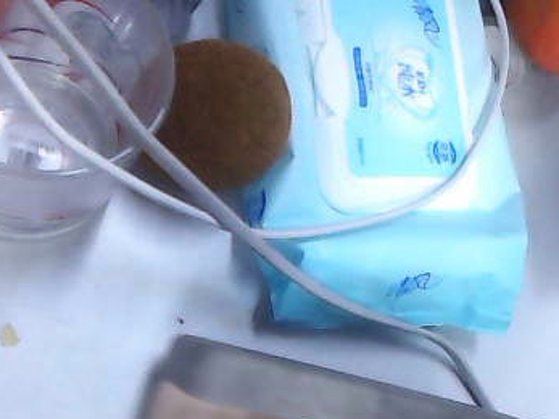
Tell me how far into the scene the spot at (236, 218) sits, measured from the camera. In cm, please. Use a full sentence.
Looking through the camera, the spot at (236, 218) is about 25.3 cm away.
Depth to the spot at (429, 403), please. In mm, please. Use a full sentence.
The distance from the camera to the spot at (429, 403) is 250 mm.
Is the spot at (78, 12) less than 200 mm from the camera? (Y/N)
N
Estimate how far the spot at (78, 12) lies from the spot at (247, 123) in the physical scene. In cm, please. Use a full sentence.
In the real scene, the spot at (247, 123) and the spot at (78, 12) are separated by 6.8 cm, point to point.
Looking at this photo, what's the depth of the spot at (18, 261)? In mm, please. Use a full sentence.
The distance from the camera to the spot at (18, 261) is 295 mm.
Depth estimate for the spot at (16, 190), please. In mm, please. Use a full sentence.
From the viewpoint of this photo, the spot at (16, 190) is 232 mm away.
